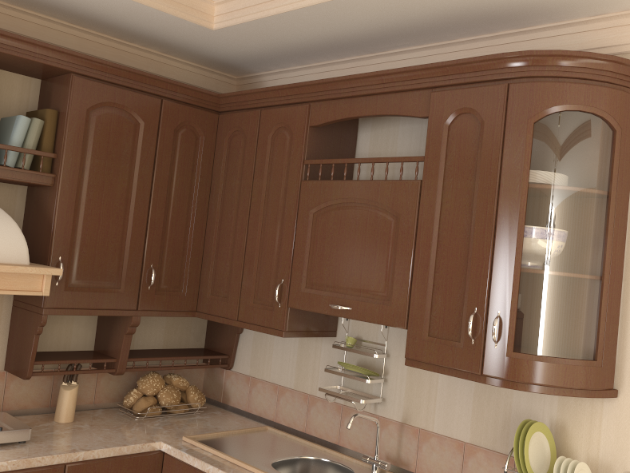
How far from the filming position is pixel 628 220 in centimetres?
218

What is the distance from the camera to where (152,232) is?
10.1 feet

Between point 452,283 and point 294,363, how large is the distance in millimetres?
1145

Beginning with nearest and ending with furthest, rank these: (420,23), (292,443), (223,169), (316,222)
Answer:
(420,23)
(316,222)
(292,443)
(223,169)

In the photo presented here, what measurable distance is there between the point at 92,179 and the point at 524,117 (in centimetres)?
171

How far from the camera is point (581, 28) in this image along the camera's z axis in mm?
2324

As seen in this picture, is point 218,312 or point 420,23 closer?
point 420,23

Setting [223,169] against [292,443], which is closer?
[292,443]

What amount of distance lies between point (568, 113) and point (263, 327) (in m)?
1.46

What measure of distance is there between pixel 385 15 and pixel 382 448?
5.38 feet

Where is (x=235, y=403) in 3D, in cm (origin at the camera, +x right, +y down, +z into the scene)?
(-38, 81, 345)

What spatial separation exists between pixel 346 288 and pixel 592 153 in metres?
0.98

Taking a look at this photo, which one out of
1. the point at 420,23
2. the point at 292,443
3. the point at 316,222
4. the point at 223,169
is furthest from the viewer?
the point at 223,169

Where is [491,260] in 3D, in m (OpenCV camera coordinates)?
(0.55, 0.08, 2.18)

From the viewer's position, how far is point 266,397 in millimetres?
3303

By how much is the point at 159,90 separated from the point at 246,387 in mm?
1434

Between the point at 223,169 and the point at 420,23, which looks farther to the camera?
the point at 223,169

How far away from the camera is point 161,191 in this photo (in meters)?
3.09

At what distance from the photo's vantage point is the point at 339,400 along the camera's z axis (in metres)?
2.98

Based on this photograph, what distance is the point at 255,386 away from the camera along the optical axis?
3.37 meters

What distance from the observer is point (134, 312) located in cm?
303

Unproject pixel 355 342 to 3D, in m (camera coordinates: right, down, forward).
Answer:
(0.17, 0.43, 2.90)

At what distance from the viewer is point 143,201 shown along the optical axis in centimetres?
303
